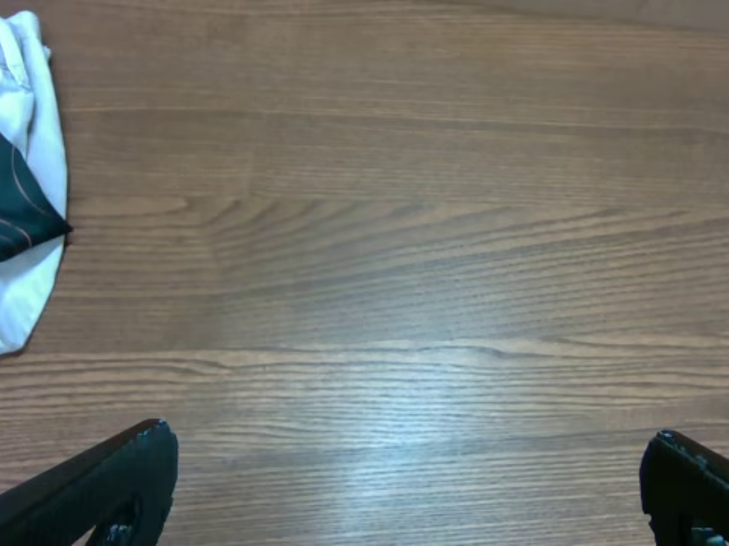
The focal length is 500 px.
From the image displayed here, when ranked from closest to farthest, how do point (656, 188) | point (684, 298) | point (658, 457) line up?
point (658, 457), point (684, 298), point (656, 188)

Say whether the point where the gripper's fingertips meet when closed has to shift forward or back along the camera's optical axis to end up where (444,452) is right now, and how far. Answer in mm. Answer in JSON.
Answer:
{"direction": "forward", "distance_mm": 235}

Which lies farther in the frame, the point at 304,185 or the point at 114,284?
the point at 304,185

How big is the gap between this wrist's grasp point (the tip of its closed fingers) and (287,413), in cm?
25.4

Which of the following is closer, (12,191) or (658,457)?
(658,457)

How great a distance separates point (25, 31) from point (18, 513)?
1.524 ft

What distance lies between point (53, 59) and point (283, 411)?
1.174ft

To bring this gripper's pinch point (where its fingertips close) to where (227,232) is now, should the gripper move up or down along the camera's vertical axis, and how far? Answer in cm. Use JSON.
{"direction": "up", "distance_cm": 6.4}

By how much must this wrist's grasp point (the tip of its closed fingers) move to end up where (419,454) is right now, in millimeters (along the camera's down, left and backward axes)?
(88, -29, -234)

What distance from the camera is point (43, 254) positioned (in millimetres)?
356

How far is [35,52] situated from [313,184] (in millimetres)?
234

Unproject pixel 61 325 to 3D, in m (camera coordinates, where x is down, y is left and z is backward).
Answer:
(0.035, 0.200, -0.347)

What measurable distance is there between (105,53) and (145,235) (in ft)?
0.614

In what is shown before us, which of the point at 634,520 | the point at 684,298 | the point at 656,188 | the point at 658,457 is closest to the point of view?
the point at 658,457

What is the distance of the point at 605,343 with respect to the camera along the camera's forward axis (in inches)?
14.65

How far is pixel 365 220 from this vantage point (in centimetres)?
40.0

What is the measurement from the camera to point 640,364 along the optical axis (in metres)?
0.367

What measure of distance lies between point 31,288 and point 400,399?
10.17 inches

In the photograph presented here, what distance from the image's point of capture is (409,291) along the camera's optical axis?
0.377m

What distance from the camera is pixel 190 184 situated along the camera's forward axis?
15.77 inches

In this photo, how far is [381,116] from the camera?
44.7cm

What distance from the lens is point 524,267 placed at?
0.394 meters

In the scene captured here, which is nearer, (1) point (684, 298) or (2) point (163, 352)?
(2) point (163, 352)

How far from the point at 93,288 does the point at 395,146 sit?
0.258m

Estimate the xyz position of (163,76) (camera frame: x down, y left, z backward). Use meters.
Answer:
(-0.170, 0.172, -0.443)

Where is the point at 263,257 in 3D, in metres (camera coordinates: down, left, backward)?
(-0.012, 0.075, -0.380)

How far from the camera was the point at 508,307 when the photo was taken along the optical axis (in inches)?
14.90
